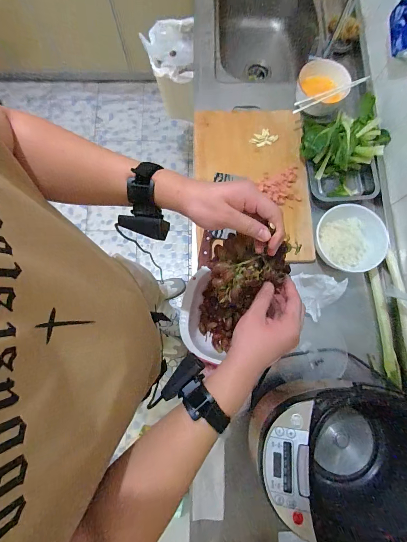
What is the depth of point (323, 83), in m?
0.794
